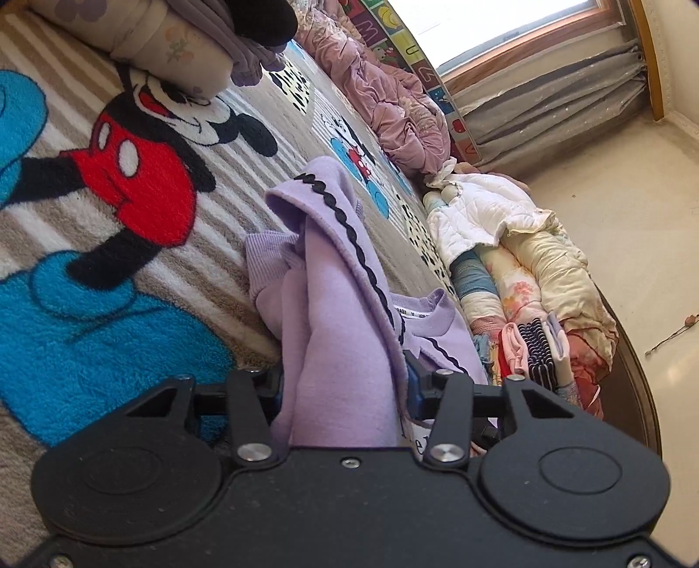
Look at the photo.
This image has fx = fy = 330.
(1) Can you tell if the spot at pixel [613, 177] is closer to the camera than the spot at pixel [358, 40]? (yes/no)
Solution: No.
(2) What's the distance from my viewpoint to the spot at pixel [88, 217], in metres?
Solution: 0.11 m.
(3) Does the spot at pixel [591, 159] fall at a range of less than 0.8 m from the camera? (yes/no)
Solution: No.
